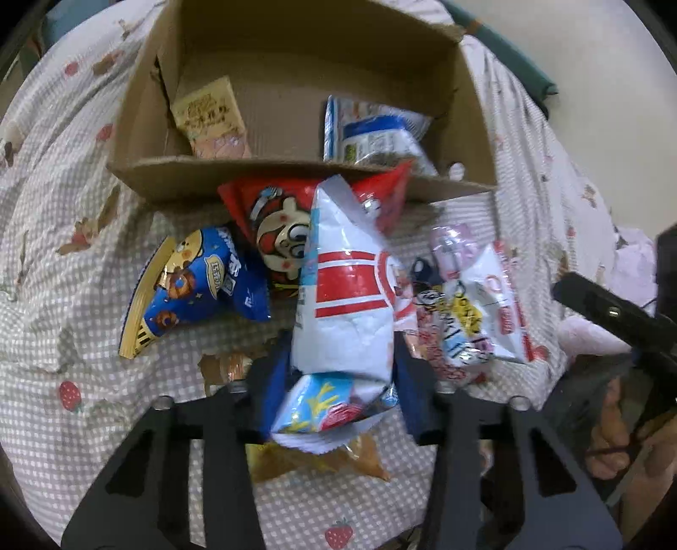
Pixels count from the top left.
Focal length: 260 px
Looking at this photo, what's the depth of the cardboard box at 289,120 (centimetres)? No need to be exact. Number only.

21

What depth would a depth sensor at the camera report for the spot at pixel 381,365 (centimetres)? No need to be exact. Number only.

9

